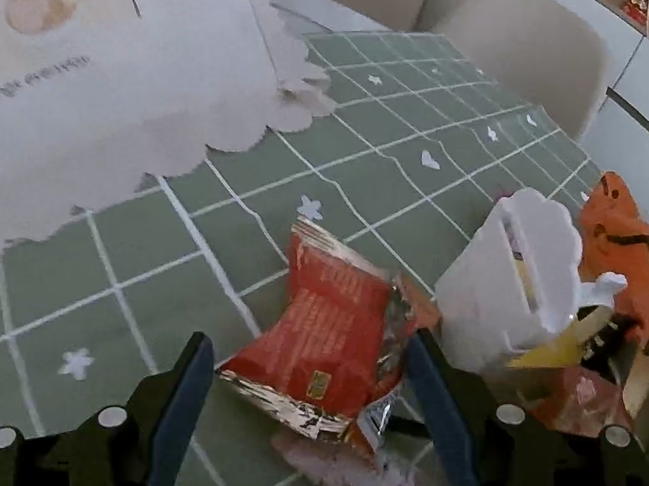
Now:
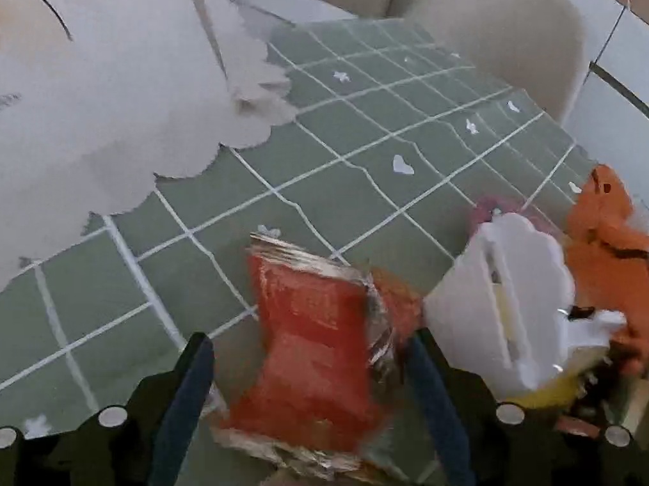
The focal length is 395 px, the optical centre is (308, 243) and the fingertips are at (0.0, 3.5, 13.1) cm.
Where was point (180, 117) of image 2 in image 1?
[232, 98]
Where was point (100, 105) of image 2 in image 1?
[161, 78]
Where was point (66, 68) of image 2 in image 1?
[134, 41]
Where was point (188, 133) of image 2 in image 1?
[238, 113]
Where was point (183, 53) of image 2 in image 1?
[237, 42]
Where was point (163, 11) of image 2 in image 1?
[222, 3]
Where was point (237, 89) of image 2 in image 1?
[283, 80]
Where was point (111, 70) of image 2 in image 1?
[173, 48]
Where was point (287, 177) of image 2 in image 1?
[326, 160]
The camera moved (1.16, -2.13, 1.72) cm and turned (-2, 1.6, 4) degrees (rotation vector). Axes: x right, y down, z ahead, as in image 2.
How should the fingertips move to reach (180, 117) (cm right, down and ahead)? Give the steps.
Same point in image 1: (232, 98)
Lens distortion: too large to triangulate
Estimated depth ≈ 19.7 cm
Right of the camera ≈ -6.9 cm
Down from the camera ≈ -6.8 cm
Offset = (right, down, depth) - fingertips = (-6.9, -6.8, 19.7) - (0.0, 3.5, 13.1) = (-6.9, -10.3, 6.6) cm
Would closing now pinch that exact spot? no
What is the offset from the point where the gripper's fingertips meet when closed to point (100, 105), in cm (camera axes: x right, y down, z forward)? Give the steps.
Same point in image 1: (161, 78)
Lens distortion: too large to triangulate
Estimated depth ≈ 16.4 cm
Right of the camera ≈ -10.1 cm
Down from the camera ≈ -6.7 cm
Offset = (right, down, depth) - fingertips = (-10.1, -6.7, 16.4) - (0.0, 3.5, 13.1) = (-10.1, -10.2, 3.3) cm
Would closing now pinch that exact spot? no
